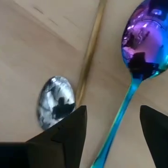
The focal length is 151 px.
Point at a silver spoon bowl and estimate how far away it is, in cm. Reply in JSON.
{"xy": [56, 100], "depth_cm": 13.9}
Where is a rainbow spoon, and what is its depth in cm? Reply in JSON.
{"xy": [147, 42], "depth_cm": 11.0}
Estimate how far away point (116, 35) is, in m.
0.127
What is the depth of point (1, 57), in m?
0.137
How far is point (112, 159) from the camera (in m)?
0.148
